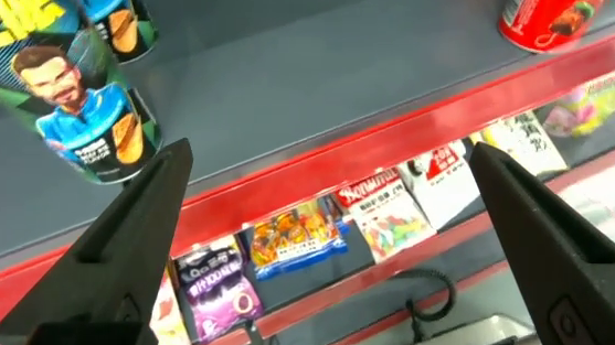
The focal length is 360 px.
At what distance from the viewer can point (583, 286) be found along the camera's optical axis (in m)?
0.078

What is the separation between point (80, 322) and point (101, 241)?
2.5 centimetres

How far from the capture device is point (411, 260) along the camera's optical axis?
2.186 feet

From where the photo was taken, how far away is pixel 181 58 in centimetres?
33.2

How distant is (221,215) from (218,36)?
0.184 metres

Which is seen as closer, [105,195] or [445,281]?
[105,195]

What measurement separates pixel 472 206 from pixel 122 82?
63.6 centimetres

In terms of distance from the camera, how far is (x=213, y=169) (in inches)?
10.29

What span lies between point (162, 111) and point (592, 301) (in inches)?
11.55

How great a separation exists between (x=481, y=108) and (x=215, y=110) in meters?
0.218

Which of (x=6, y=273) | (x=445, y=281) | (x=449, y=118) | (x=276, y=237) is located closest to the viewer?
(x=6, y=273)

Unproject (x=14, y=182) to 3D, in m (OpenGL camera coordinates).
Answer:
(-0.218, -0.007, -0.269)

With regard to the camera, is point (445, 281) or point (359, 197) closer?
point (359, 197)

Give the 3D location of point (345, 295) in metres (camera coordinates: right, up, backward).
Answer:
(0.067, -0.219, -0.644)

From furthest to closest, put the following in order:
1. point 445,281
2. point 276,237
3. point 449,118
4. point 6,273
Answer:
point 445,281 > point 276,237 > point 449,118 > point 6,273

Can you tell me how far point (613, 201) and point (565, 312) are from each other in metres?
1.402

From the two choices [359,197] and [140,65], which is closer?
[140,65]

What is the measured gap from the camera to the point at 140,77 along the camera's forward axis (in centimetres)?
32.1

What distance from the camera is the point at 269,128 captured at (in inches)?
10.99

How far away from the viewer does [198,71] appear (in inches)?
12.66

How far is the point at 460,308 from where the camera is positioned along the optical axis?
993 millimetres

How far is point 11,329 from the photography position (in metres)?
0.064

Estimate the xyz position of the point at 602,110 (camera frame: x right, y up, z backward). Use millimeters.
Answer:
(577, 121, -707)
